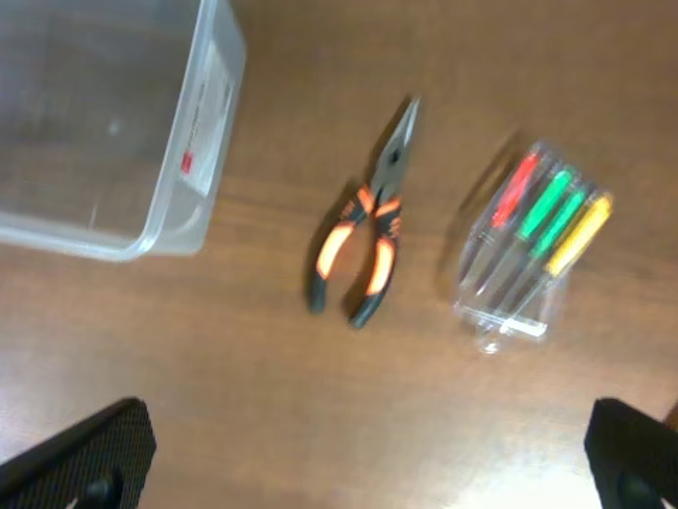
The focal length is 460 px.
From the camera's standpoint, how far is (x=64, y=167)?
1.163 feet

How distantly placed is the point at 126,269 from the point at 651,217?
1.261 ft

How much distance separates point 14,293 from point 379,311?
269mm

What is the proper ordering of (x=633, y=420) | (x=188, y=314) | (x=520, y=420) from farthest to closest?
(x=188, y=314) > (x=520, y=420) > (x=633, y=420)

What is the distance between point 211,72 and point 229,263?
131mm

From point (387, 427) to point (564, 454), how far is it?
0.405 ft

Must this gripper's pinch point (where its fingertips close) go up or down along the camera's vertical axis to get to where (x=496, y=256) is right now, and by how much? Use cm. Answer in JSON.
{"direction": "up", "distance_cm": 3.3}

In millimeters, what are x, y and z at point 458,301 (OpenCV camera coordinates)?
(85, 34, 322)

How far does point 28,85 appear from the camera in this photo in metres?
0.36

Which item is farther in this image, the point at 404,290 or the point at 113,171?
the point at 113,171

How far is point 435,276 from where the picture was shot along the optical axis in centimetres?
32.5

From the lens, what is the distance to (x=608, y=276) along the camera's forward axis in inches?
12.43

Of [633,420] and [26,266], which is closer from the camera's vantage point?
[633,420]

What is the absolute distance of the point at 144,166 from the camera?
350 millimetres

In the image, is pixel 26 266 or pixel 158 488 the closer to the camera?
pixel 158 488

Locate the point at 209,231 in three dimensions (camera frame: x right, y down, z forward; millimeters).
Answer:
(-94, -17, 341)

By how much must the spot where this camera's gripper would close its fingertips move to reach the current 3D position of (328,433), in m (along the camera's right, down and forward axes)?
(-0.012, 0.090, 0.227)

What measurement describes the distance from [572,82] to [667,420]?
251 mm

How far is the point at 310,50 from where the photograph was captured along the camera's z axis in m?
0.35

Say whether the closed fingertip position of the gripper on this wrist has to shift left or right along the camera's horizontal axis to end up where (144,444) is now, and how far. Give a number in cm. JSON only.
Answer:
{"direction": "left", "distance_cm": 4.5}

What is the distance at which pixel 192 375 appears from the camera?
0.33m

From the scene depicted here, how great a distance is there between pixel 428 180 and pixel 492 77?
92 millimetres

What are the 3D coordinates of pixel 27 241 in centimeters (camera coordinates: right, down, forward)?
(-16.9, -0.7, 25.7)

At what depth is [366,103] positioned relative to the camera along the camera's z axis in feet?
1.12

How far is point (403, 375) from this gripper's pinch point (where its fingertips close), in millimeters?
235

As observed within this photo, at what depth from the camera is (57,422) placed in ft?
1.11

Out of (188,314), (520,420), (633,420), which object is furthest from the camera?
(188,314)
